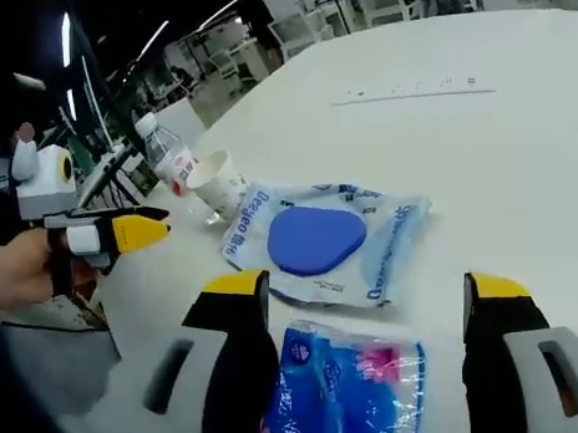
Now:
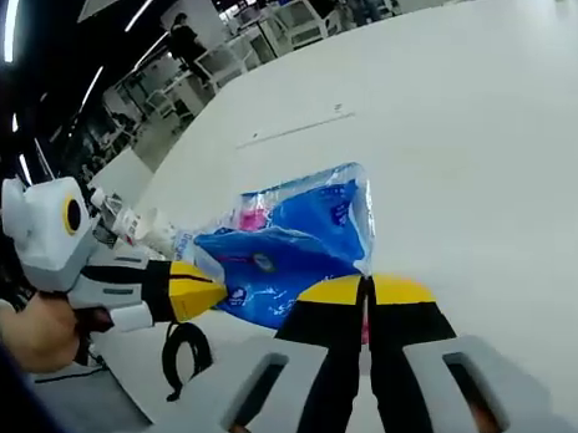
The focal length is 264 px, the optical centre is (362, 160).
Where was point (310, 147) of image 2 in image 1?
[446, 115]
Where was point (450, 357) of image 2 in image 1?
on the gripper
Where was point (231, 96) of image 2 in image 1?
[317, 57]
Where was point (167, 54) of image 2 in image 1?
[235, 19]
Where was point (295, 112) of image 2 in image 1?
[413, 78]
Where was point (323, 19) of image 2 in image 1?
[407, 6]
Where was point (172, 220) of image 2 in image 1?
[242, 172]
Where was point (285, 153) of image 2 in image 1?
[410, 117]
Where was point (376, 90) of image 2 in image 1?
[513, 71]
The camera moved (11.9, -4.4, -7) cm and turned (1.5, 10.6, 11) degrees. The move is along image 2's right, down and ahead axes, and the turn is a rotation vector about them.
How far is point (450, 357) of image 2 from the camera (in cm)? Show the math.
Same point in image 1: it moves with the camera, so can't triangulate
Estimated depth ≈ 5.3 cm
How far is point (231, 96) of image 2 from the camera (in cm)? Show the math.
Same point in image 1: (317, 57)
Lens distortion: too large to triangulate
Estimated depth ≈ 87.3 cm
